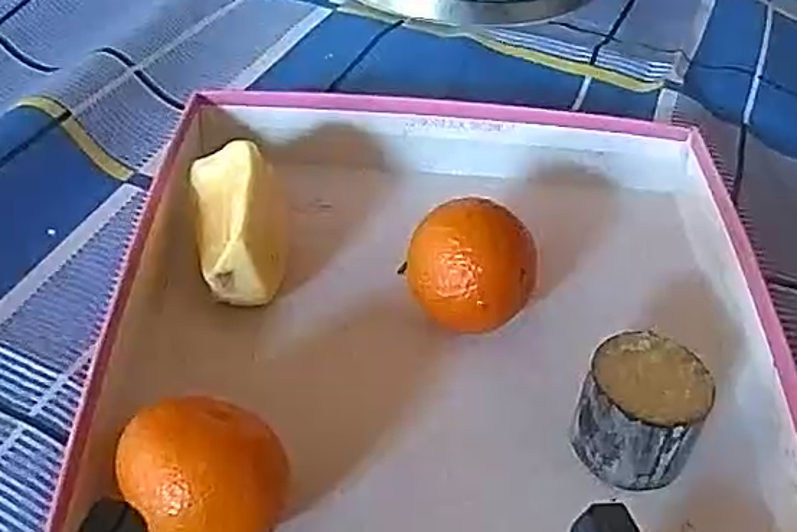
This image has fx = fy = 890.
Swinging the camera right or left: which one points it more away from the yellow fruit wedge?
right
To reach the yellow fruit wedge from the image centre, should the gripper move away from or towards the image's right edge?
away from
